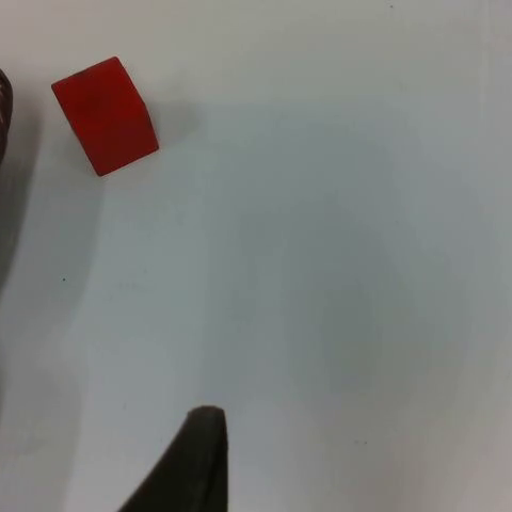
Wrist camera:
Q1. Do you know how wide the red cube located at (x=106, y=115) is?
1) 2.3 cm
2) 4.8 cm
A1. 2

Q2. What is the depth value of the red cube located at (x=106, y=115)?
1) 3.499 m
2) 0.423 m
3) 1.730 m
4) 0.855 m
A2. 2

